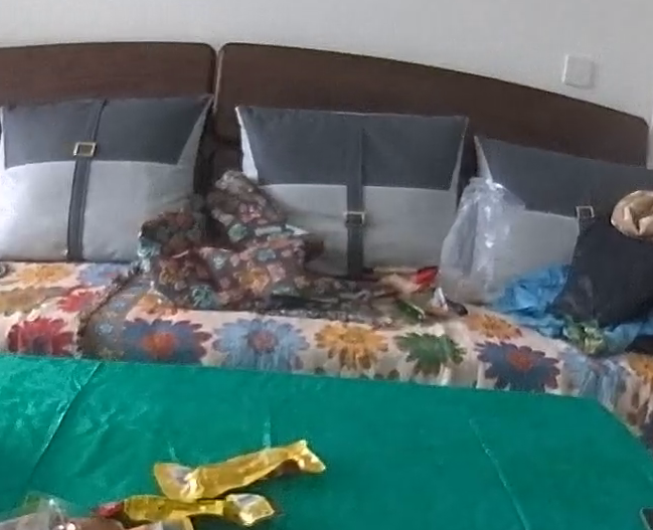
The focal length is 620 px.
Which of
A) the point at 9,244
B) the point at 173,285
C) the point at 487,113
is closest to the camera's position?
the point at 173,285

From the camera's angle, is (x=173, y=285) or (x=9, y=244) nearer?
(x=173, y=285)

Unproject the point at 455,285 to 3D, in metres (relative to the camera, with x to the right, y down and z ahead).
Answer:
(0.304, 0.042, 1.460)

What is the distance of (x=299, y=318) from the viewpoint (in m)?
1.226

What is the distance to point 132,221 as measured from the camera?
146.3 cm

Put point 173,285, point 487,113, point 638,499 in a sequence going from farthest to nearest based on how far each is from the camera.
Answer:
point 487,113 > point 173,285 > point 638,499

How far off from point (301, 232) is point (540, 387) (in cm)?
62.5

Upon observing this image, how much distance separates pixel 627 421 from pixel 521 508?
2.408 feet

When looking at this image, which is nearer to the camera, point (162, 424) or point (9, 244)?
point (162, 424)

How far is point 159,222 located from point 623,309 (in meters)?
1.082

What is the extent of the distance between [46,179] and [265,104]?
1.939ft

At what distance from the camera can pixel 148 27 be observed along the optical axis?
5.357 ft

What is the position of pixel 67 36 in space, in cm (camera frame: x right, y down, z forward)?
(-72.6, -69.5, 161.5)

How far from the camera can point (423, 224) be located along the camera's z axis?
1.544 meters

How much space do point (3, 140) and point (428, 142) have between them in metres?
1.117

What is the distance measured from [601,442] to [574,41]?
4.645 feet

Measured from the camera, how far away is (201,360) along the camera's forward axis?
3.545 ft

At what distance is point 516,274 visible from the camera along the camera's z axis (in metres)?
1.509

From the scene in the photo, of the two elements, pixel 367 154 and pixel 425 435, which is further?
pixel 367 154

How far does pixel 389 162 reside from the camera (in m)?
1.556

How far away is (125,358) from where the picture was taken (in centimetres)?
106.8

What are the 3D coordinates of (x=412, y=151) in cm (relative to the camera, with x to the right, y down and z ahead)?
(21.6, -29.6, 157.3)

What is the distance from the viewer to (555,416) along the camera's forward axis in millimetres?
785
